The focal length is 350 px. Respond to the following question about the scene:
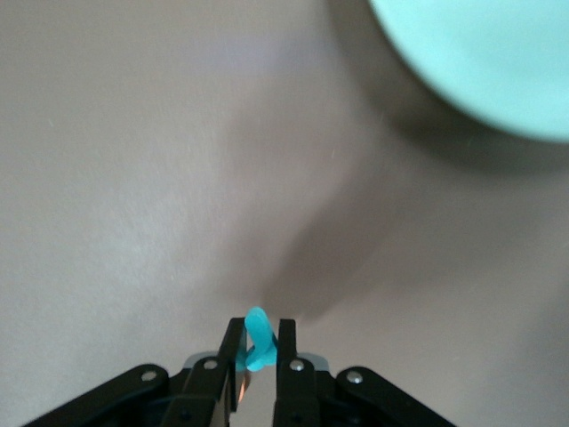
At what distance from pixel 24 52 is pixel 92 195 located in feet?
0.24

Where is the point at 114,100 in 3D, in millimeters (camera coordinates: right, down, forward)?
(-83, -55, 164)

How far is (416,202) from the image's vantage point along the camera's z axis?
0.17 metres

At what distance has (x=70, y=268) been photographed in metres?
0.18

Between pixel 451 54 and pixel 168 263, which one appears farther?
pixel 168 263

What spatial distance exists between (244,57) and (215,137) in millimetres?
40

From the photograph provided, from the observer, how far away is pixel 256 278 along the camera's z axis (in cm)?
17.9

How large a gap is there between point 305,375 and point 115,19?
174 millimetres

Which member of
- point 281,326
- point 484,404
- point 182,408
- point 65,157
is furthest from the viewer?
point 484,404

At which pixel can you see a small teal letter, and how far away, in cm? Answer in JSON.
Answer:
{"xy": [257, 338], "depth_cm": 15.5}

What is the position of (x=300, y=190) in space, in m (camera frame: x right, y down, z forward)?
(0.007, -0.012, 0.172)

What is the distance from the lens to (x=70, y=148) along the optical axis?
0.17m

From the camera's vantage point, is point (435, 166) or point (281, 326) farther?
point (435, 166)

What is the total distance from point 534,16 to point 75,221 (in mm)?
239

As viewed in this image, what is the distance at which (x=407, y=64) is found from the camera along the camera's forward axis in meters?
0.16

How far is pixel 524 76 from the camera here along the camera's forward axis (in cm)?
15.6

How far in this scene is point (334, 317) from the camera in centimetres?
18.3

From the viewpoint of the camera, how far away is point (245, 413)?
0.628 ft
